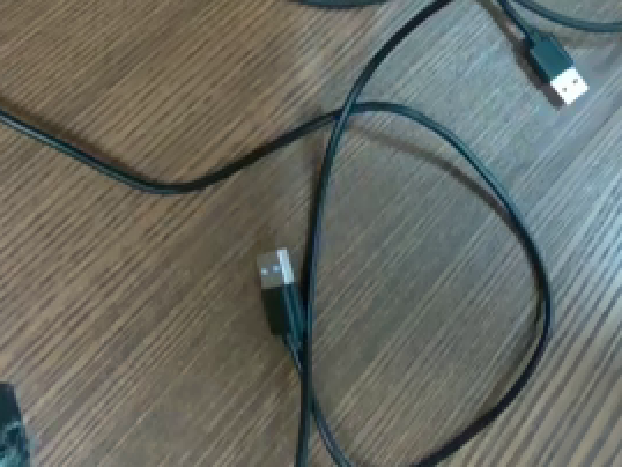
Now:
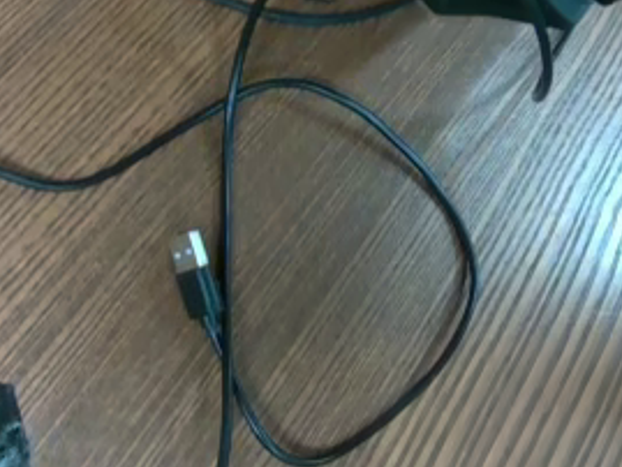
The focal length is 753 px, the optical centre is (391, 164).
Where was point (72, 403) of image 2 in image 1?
[154, 404]
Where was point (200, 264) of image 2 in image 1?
[286, 281]
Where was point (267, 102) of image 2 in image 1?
[362, 126]
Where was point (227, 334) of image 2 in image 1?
[307, 350]
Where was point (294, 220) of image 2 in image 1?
[377, 246]
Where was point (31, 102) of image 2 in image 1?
[140, 110]
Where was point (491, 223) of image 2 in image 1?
[567, 266]
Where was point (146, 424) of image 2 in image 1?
[221, 432]
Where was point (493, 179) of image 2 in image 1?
[573, 223]
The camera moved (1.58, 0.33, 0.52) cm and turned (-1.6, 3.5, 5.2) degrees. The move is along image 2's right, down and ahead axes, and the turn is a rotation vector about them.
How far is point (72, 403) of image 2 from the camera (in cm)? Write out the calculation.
Same point in image 1: (154, 404)
Lens distortion: small
With the camera's turn undone = (154, 404) rotated by (1.6, -3.5, -5.2) degrees = (127, 408)
Disparity in x = 127 - 72 = 55 px
Pixels from centre = 127 - 391 = -264 px
Depth = (focal length * move right - pixels from centre * move ahead) / disparity = (753 * 1.58 - (-264) * 0.52) / 55 = (1189.74 - (-137.28)) / 55 = 1327.02 / 55 = 24.1 cm
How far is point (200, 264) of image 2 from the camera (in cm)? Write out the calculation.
Same point in image 1: (286, 281)
Lens distortion: small
With the camera's turn undone = (286, 281) rotated by (1.6, -3.5, -5.2) degrees = (249, 272)
Disparity in x = 249 - 200 = 49 px
Pixels from centre = 249 - 391 = -142 px
Depth = (focal length * move right - pixels from centre * move ahead) / disparity = (753 * 1.58 - (-142) * 0.52) / 49 = (1189.74 - (-73.84)) / 49 = 1263.58 / 49 = 25.8 cm
